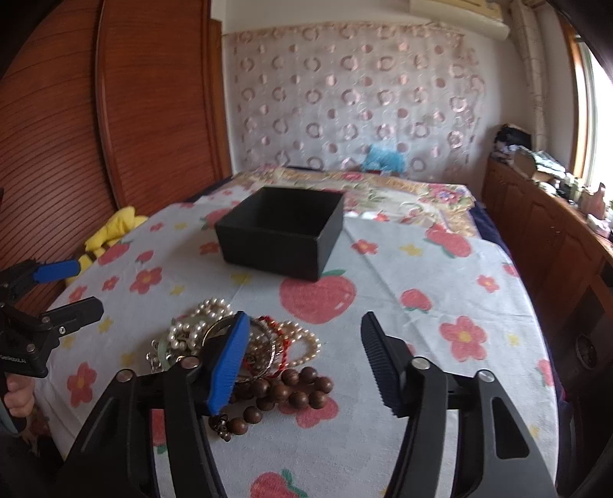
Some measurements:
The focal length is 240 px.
Relative to the camera, point 481,171 sits at a depth of 1590 mm.
The z-distance from the camera to point 284,213 is 354 mm.
The estimated depth of point 282,274 from the camera is 270 mm.
In the real scene, point 357,171 and point 178,269 are separated by 2027 mm, point to point.
